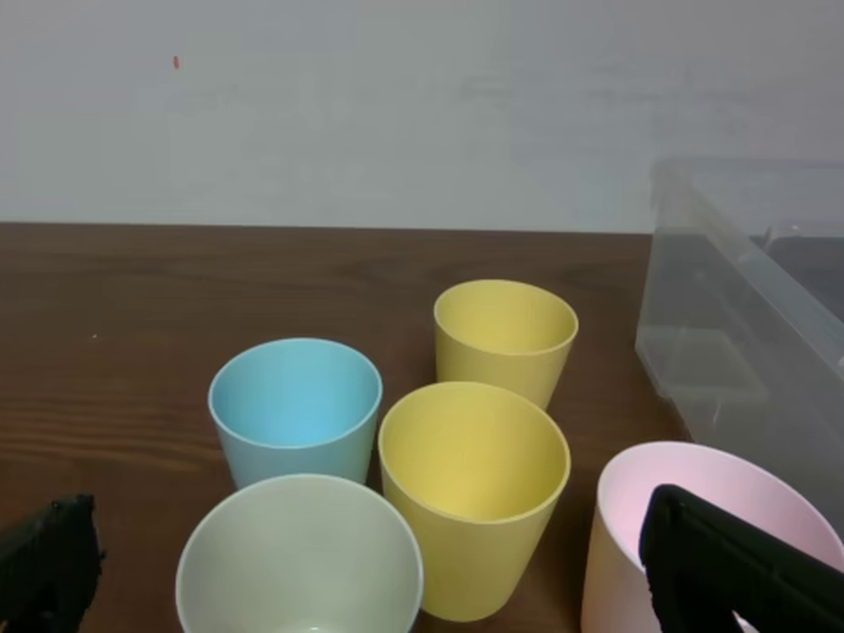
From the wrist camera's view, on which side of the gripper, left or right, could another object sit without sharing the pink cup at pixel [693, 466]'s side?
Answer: left
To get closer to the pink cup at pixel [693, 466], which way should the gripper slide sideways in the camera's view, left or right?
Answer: right
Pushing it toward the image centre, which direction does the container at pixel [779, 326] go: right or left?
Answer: left
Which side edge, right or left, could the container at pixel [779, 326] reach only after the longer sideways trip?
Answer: left
